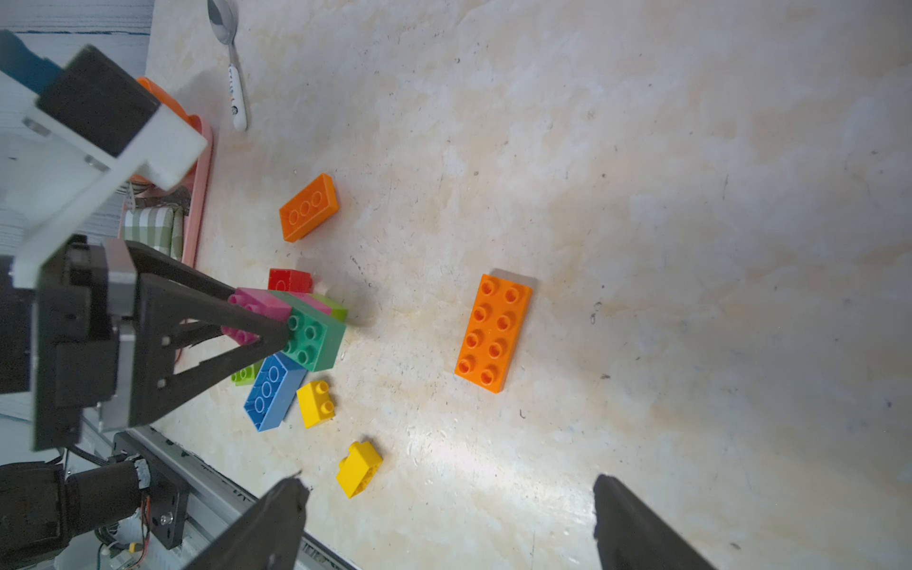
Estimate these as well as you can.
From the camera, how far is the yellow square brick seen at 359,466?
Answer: Looks like 232 millimeters.
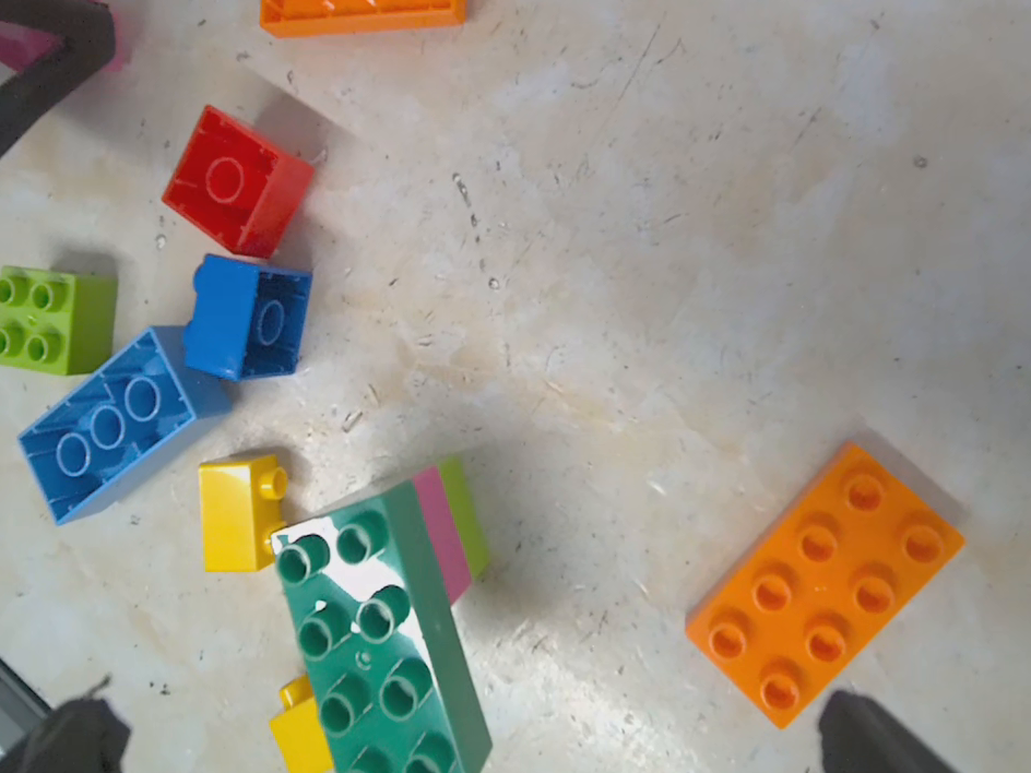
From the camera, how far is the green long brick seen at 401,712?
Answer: Looks like 161 millimeters.
